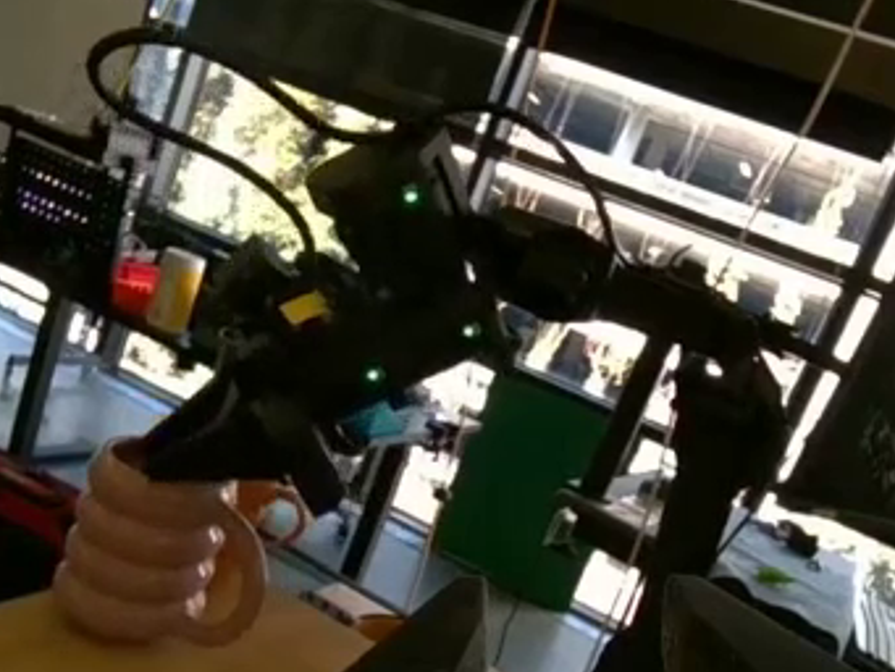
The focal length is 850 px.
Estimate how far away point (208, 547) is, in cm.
51.8
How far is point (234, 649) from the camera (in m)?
0.561
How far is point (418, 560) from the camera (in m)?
3.486
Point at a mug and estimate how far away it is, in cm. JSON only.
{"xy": [161, 560], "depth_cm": 50.2}
